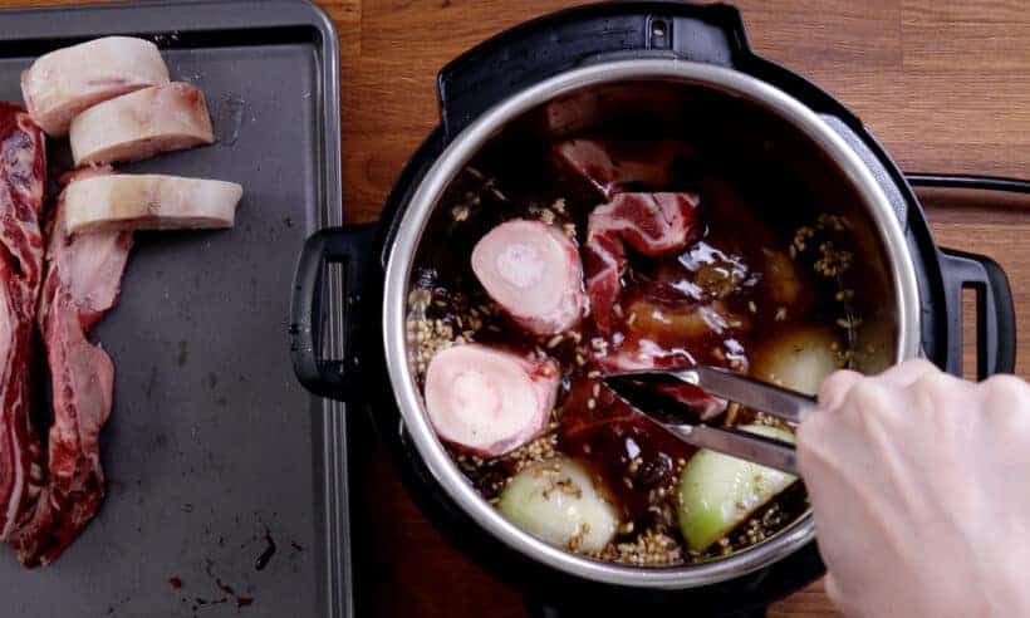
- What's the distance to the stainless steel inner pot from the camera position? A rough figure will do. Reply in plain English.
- The depth at the stainless steel inner pot is 26 inches.
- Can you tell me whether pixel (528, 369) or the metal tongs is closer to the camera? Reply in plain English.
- Of the two, pixel (528, 369) and the metal tongs, the one nearest the camera is the metal tongs.
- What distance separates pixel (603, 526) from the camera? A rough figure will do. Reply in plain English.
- From the viewpoint of this photo, pixel (603, 526) is 26 inches away.
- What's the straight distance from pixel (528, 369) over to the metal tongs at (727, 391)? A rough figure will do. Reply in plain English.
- From pixel (528, 369) to the metal tongs at (727, 391) it is 5 inches.
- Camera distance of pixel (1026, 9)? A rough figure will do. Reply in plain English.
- From the lens, pixel (1026, 9) is about 30 inches away.
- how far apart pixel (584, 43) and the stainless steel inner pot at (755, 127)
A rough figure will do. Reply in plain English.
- The distance from pixel (584, 43) to the stainless steel inner pot at (755, 127) is 4 inches.
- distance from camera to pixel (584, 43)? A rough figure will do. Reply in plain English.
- From the viewpoint of this photo, pixel (584, 43) is 26 inches away.
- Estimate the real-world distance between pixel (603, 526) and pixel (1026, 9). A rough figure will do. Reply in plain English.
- Measured in 3D, the distance from pixel (603, 526) to pixel (1026, 9) is 15 inches.
